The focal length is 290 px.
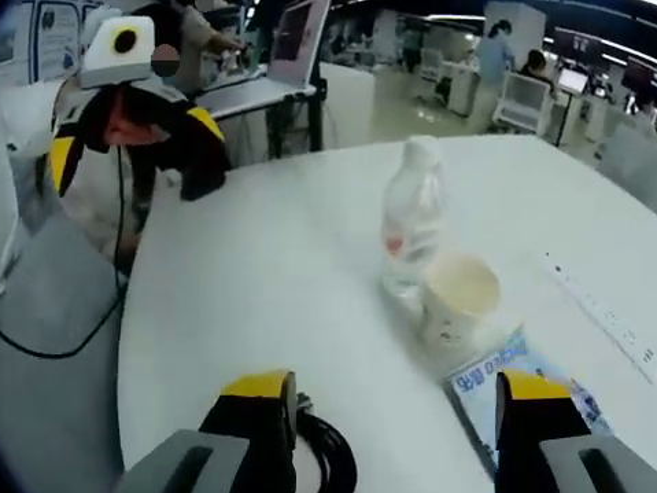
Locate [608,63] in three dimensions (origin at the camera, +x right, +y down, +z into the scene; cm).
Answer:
(282.0, -202.4, 149.3)

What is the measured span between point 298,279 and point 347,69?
2.096 m

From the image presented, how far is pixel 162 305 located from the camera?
33.1 cm

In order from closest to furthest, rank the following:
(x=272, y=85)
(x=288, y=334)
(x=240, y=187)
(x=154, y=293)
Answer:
1. (x=288, y=334)
2. (x=154, y=293)
3. (x=240, y=187)
4. (x=272, y=85)

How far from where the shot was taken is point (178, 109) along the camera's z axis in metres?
0.220

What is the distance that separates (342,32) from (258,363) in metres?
5.325

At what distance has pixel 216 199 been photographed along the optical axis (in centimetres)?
52.2

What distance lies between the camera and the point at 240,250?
15.94 inches

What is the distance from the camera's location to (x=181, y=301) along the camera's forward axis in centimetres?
33.6

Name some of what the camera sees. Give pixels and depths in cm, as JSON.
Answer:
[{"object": "cup", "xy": [460, 294], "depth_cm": 21.7}, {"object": "laptop", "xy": [298, 35], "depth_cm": 56.9}, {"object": "white power strip", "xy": [606, 315], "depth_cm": 24.5}, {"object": "packet", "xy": [479, 383], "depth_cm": 21.3}]

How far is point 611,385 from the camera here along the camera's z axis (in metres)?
0.175

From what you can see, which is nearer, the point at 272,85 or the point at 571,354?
the point at 571,354

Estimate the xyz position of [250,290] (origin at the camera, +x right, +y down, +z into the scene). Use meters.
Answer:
(-0.097, 0.053, 0.345)

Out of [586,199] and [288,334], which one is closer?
[288,334]

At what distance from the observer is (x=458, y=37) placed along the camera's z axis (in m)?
3.509

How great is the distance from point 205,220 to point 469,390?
45.8 centimetres

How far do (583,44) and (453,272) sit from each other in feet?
11.474

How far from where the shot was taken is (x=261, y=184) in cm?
55.2
